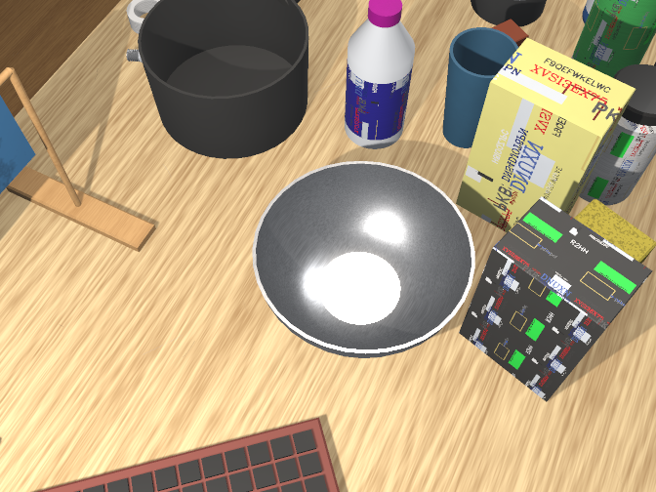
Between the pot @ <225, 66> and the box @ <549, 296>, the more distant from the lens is the pot.
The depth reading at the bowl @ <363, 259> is 701 mm.
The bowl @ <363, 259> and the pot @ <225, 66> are 291 mm apart.
